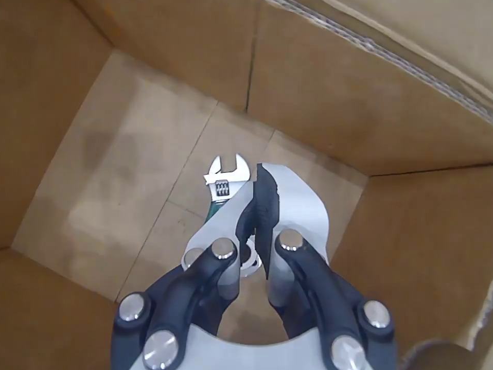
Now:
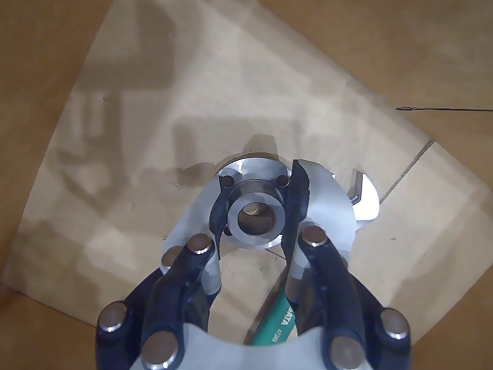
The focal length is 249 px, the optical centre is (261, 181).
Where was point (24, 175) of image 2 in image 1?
[41, 165]
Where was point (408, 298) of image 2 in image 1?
hidden
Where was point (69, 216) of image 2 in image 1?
[62, 193]
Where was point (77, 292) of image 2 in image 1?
[60, 250]
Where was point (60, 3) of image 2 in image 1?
[70, 76]
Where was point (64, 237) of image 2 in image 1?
[57, 208]
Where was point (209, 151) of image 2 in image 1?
[144, 147]
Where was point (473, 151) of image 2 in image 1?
[283, 123]
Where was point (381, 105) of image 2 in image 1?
[239, 113]
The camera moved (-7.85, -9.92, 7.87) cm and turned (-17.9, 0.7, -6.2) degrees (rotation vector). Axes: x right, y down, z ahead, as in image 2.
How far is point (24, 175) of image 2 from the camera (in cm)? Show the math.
Match in image 1: (41, 165)
Lens distortion: too large to triangulate
Estimated depth ≈ 11.9 cm
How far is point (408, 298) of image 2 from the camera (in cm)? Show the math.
Match in image 1: hidden, so can't triangulate
Estimated depth ≈ 17.4 cm
